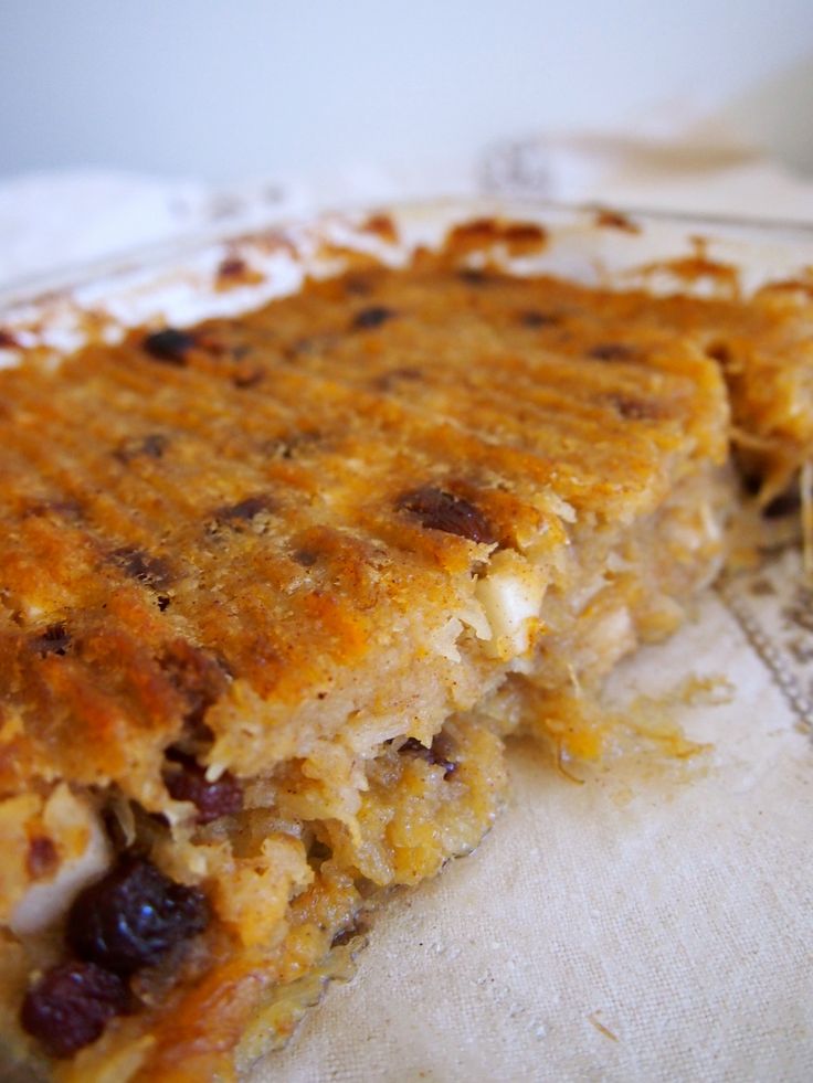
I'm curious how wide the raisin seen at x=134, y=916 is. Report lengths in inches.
It measures about 0.4 in.

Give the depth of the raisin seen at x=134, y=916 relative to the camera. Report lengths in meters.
It's roughly 0.129 m from the lens.

